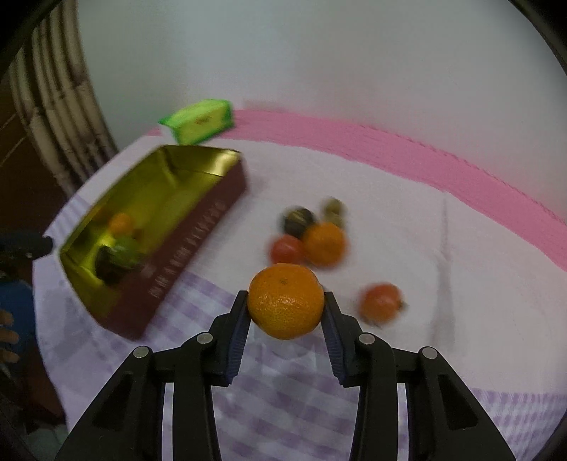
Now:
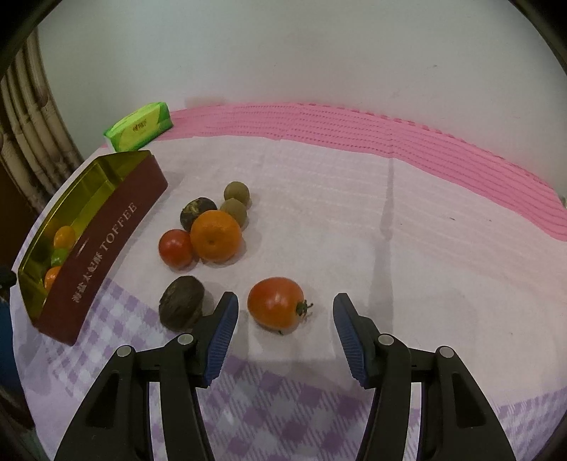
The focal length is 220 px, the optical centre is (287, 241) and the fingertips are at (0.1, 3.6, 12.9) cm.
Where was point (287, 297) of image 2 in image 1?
[393, 297]
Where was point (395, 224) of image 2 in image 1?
[451, 248]
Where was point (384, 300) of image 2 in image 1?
[447, 309]
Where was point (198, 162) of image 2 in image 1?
[277, 168]
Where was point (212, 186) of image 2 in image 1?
[299, 195]
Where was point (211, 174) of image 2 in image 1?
[294, 183]
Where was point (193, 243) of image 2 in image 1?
[308, 250]
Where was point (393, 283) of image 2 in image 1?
[453, 296]
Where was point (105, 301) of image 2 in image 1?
[192, 298]
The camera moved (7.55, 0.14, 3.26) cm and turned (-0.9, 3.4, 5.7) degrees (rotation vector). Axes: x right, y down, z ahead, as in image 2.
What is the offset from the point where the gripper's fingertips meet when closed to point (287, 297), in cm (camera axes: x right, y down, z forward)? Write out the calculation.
In image 1: (393, 297)
Lens distortion: too large to triangulate
Depth ≈ 11.8 cm
Right of the camera = (x - centre x) · depth / focal length = (287 - 287) · 11.8 / 220 = 0.0 cm
Down from the camera = (y - centre y) · depth / focal length = (297 - 241) · 11.8 / 220 = 3.0 cm
From the fingertips = (right, down, depth) - fingertips = (0.0, 3.0, 11.8) - (0.1, 3.6, 12.9) = (-0.1, -0.6, -1.1) cm
Is that point where the fingertips would close? yes
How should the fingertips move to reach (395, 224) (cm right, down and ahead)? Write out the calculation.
In image 1: (451, 248)
Lens distortion: too large to triangulate
Depth ≈ 17.2 cm
Right of the camera ≈ 9.3 cm
Down from the camera ≈ -1.4 cm
From the fingertips = (right, down, depth) - fingertips = (9.3, -1.4, 17.2) - (0.1, 3.6, 12.9) = (9.2, -5.0, 4.3) cm
Is that point where the fingertips would close? no
